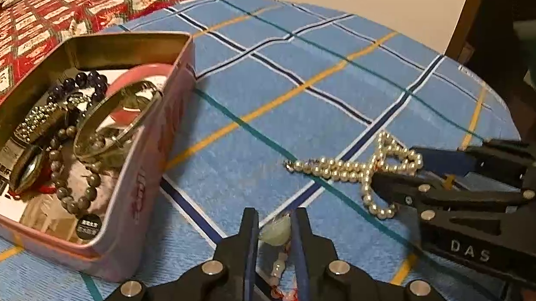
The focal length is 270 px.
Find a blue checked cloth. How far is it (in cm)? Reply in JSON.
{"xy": [313, 75], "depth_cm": 26.2}
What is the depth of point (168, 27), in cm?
31.2
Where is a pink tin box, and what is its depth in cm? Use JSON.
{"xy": [131, 196], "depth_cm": 11.8}
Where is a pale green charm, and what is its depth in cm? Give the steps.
Position in the image: (276, 231)
Opposite edges: (271, 221), (286, 243)
Apparent size = sqrt((286 - 271)^2 + (243 - 221)^2) = 27 px
Physical size: about 1.4 cm
Depth = focal length * physical size / apparent size = 270 * 1.4 / 27 = 14.0 cm
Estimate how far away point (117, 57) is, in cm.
23.0
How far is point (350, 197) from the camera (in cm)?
16.9
